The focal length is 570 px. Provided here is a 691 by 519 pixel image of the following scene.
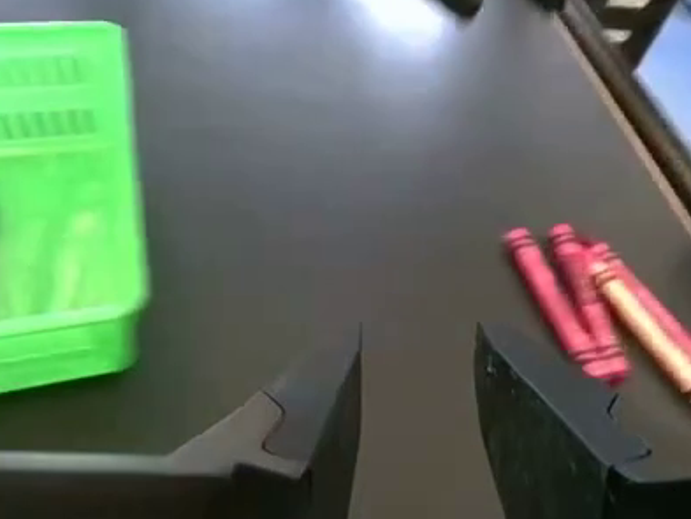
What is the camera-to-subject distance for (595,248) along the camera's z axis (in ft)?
0.87

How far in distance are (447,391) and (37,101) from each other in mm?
213

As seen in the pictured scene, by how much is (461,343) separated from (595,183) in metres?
0.14

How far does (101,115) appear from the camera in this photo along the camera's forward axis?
25.7 centimetres

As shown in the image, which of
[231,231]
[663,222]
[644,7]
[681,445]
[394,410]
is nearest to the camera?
[681,445]

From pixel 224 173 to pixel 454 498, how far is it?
177 mm

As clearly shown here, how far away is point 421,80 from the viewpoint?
0.35 m

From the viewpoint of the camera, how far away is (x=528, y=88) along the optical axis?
36.3 centimetres

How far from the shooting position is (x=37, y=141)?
25.8 cm

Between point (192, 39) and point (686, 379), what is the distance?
316 mm

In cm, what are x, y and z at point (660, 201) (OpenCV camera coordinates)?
(17.4, -3.2, 31.3)

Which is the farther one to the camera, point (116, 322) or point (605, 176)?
point (605, 176)

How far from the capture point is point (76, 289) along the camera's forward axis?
22.2cm

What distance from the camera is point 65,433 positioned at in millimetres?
191

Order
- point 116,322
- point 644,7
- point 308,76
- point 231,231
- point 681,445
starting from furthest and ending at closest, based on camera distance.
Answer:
point 644,7 > point 308,76 > point 231,231 > point 116,322 > point 681,445

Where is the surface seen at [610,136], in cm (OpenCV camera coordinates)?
(16.2, -7.5, 34.4)

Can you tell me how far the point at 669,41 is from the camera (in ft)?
7.41

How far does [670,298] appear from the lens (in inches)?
10.59

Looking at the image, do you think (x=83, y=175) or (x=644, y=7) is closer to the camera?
(x=83, y=175)

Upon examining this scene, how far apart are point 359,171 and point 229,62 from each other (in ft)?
0.37

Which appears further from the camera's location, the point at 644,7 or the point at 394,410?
the point at 644,7

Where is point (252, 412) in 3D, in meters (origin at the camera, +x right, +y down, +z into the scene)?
(-0.011, 0.019, 0.070)

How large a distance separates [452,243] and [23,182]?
7.71 inches
